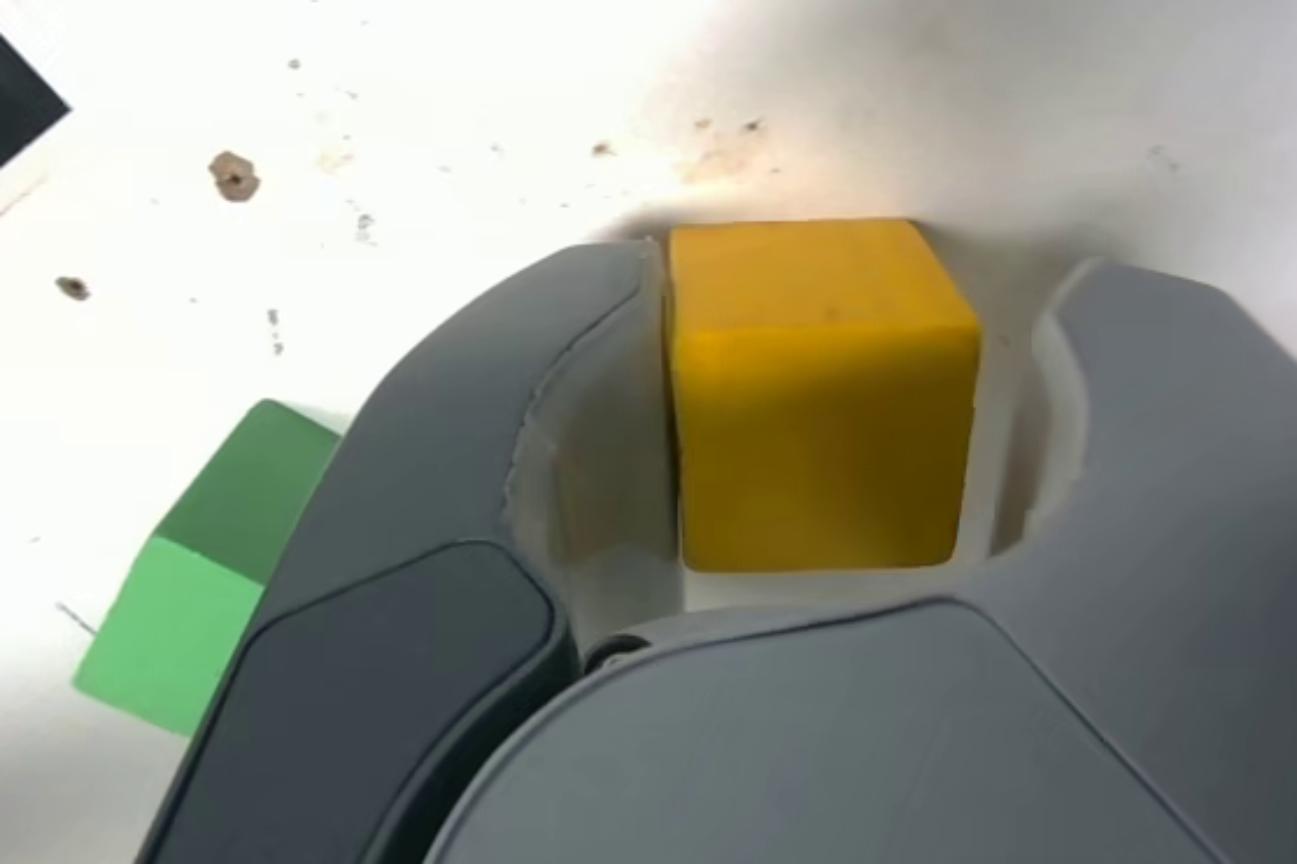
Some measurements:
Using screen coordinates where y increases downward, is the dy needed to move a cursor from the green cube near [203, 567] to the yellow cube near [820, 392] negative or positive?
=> negative
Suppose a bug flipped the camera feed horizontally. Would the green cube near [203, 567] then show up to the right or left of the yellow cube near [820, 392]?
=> right
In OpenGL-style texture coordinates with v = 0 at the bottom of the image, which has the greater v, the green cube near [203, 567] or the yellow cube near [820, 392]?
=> the yellow cube
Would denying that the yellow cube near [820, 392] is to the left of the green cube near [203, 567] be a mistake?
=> no
